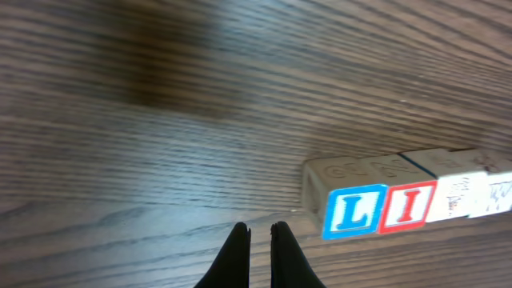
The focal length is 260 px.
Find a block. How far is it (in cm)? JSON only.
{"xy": [344, 197], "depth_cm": 11.8}
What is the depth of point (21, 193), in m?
0.115
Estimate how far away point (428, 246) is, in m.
0.200
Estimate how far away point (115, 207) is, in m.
0.128
